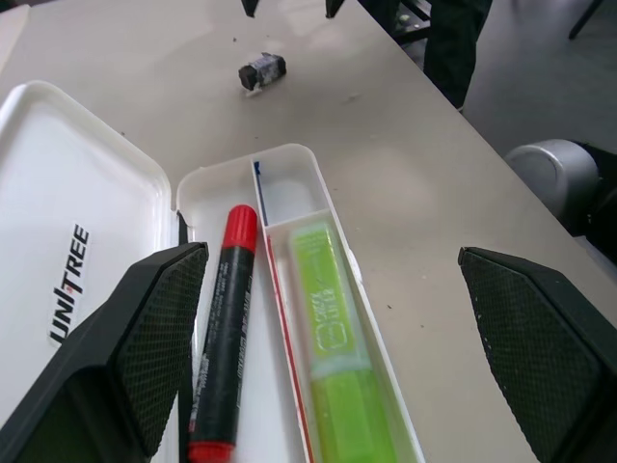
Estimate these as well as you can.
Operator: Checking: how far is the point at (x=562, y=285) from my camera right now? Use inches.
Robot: 2.8 inches
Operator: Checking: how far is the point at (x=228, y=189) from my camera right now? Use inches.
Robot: 9.7 inches
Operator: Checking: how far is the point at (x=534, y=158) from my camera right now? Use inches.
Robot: 14.0 inches
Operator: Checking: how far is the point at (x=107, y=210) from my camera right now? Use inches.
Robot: 7.2 inches
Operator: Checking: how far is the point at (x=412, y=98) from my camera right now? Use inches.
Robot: 11.2 inches
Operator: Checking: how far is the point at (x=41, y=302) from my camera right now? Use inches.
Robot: 5.3 inches
